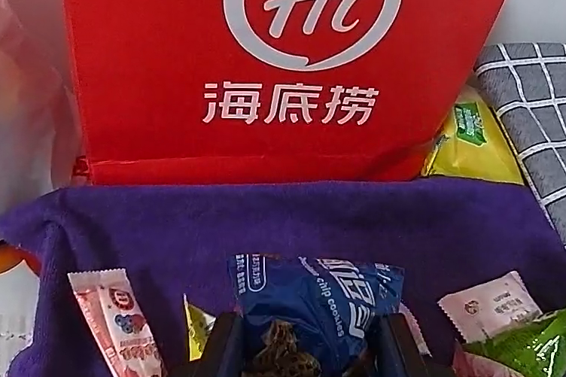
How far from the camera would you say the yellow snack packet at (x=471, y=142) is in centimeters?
about 33.2 cm

